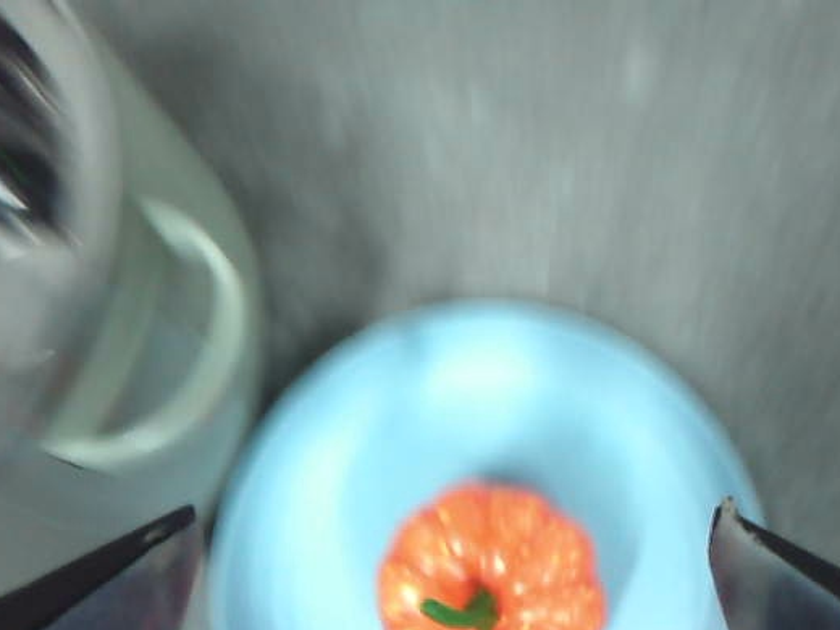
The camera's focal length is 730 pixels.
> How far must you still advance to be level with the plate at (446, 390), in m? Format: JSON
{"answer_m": 0.170}
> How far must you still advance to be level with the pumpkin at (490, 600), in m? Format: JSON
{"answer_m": 0.073}
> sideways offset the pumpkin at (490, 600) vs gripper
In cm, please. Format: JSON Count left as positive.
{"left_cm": -1.0}
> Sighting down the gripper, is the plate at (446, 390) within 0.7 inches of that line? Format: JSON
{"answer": false}
